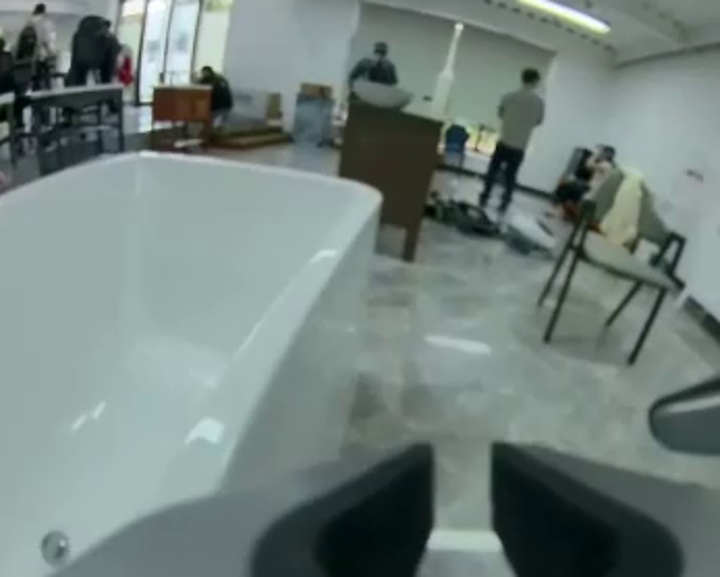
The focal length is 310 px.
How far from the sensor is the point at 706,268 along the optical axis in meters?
1.373

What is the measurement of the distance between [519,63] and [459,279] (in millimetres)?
4866

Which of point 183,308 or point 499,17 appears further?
point 499,17

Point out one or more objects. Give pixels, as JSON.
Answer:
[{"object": "tub", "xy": [102, 320]}]

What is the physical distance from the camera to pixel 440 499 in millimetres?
627

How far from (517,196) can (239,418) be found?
4.954m

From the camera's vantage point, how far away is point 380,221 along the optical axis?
1.607 m

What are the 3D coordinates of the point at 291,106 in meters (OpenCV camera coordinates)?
(-1.313, -3.102, 5.190)

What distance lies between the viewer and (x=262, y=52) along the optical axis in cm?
481.6

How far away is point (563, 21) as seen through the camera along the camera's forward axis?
329.9cm

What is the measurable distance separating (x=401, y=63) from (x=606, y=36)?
3354mm

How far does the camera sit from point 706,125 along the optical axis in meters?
1.669

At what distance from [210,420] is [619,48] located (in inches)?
251.79

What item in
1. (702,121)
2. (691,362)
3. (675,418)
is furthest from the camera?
(702,121)

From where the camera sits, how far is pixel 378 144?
1.423 meters

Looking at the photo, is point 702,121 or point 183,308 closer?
point 183,308

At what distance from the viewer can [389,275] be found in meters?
1.542

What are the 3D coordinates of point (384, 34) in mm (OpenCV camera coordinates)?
(153, -4163, 4398)
